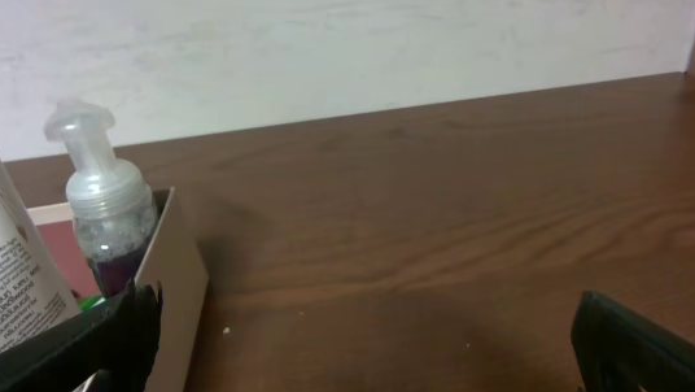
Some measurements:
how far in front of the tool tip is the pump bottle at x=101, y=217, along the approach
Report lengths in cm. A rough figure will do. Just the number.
13
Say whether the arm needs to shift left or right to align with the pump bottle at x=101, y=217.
left
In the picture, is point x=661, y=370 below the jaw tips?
yes
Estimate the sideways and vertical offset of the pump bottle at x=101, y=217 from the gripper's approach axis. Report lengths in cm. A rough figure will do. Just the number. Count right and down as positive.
[-15, 5]
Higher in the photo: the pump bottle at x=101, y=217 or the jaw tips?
the pump bottle at x=101, y=217
